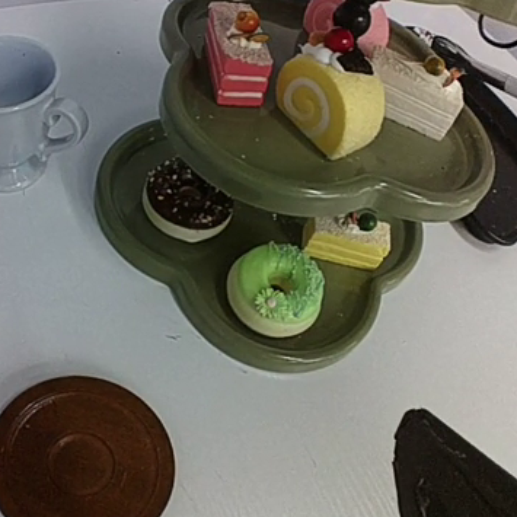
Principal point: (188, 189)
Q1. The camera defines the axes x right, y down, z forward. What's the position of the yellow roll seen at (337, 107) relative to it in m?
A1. (0.077, -0.043, 0.245)

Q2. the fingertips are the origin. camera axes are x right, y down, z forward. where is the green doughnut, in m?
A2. (0.063, 0.012, 0.246)

